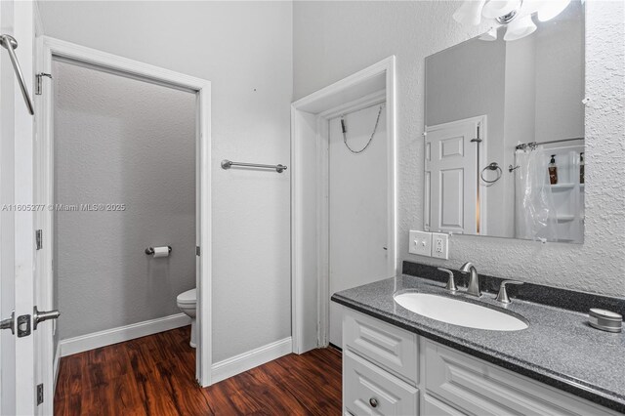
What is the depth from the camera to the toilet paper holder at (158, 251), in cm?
278.0
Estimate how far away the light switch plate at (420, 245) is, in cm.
157.2
